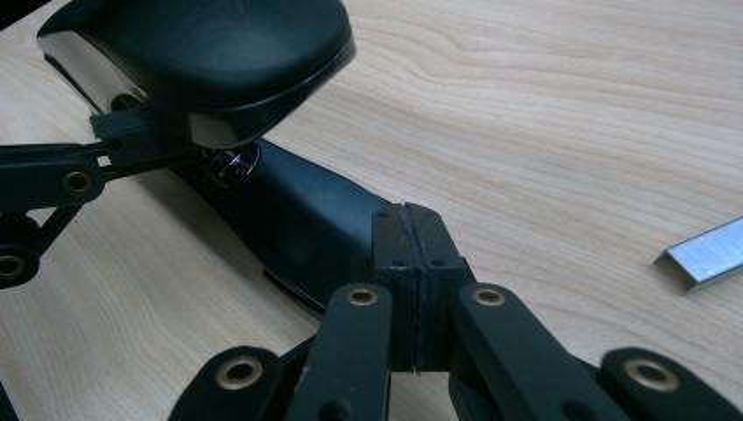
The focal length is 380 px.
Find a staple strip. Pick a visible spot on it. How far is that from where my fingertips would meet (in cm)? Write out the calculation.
Where the fingertips would meet: pixel (401, 232), depth ≈ 11.2 cm
Staple strip: pixel (705, 253), depth ≈ 11.3 cm
Forward = object depth − fingertip depth = 11.3 − 11.2 = 0.1 cm
Right of the fingertips ≈ 9.1 cm
Down from the fingertips ≈ 0.6 cm
Straight-line distance = √(forward² + right² + down²) = √(0.1² + 9.1² + 0.6²) = 9.1 cm
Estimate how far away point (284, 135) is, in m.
0.20
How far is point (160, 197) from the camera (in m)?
0.19
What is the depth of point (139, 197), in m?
0.20
